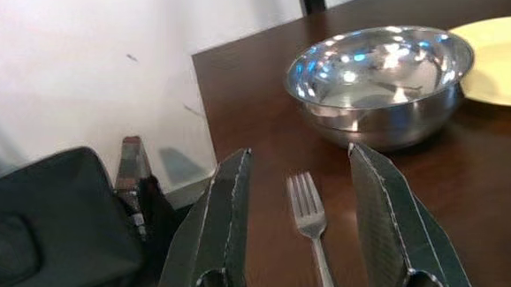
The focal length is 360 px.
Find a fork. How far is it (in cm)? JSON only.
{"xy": [313, 226], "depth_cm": 27.1}
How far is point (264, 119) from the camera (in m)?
0.427
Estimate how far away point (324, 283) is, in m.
0.230
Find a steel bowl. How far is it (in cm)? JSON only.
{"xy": [383, 81], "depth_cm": 35.9}
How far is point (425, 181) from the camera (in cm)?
27.9
